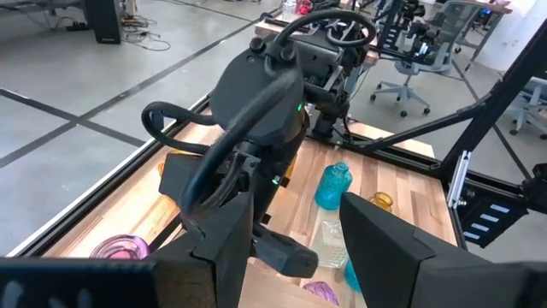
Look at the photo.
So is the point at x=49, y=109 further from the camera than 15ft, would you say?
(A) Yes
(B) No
(B) No
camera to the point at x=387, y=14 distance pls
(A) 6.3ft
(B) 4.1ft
(A) 6.3ft
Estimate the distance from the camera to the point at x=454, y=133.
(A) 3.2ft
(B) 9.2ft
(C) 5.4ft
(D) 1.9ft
(B) 9.2ft
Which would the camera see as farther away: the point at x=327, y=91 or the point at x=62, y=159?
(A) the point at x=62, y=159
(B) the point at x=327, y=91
(A) the point at x=62, y=159
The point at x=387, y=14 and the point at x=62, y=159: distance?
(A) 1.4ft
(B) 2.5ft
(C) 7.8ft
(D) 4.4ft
(C) 7.8ft
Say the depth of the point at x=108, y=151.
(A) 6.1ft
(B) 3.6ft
(A) 6.1ft
